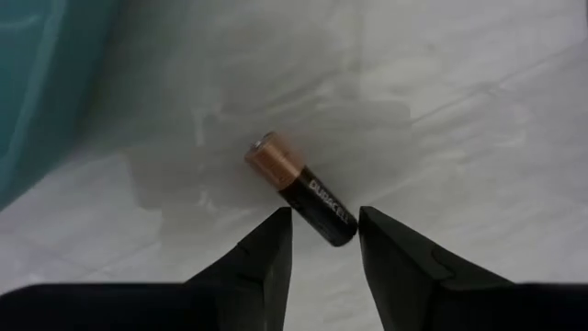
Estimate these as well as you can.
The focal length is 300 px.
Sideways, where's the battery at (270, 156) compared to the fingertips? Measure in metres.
left 0.018

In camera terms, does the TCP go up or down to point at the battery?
up

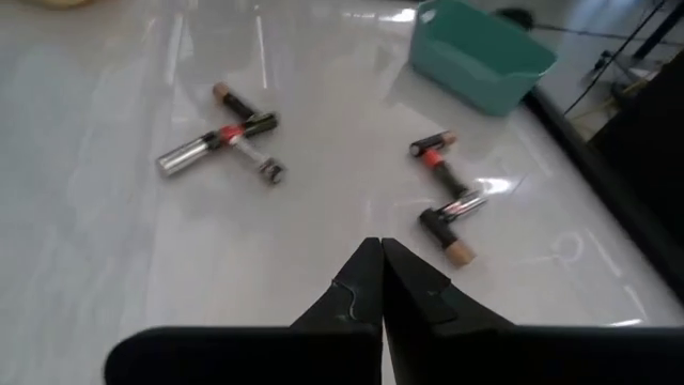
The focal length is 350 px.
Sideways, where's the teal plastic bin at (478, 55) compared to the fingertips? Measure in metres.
right 0.158

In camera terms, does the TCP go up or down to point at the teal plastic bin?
up

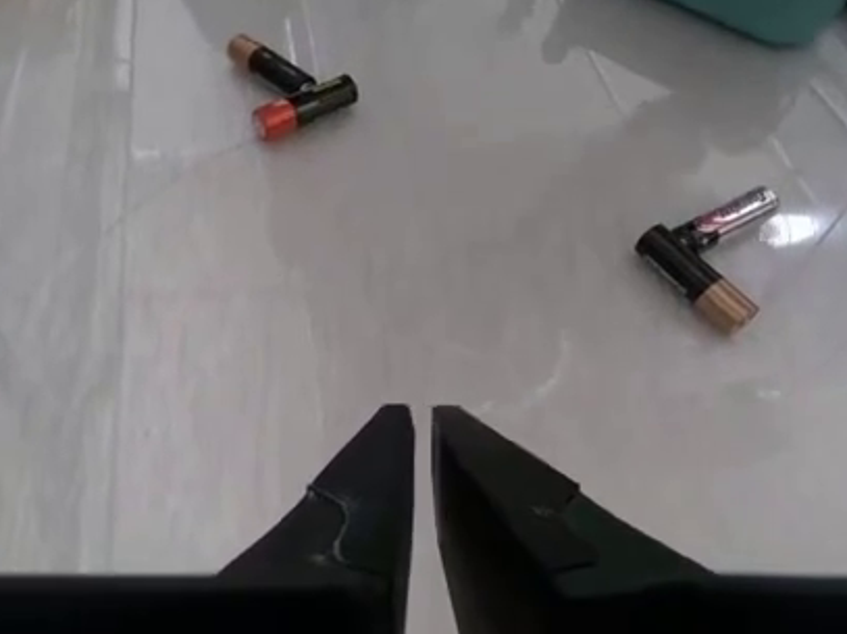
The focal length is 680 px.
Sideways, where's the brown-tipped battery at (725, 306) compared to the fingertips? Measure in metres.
right 0.123

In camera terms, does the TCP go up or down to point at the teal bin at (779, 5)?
up

